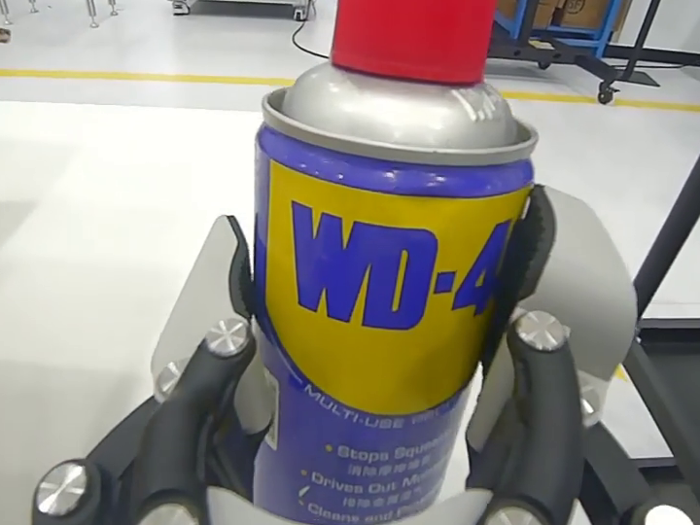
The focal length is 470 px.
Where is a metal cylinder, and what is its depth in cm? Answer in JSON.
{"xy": [393, 191], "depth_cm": 8.2}
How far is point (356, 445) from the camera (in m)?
0.105
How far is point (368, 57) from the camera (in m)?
0.089
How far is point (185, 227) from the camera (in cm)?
31.7
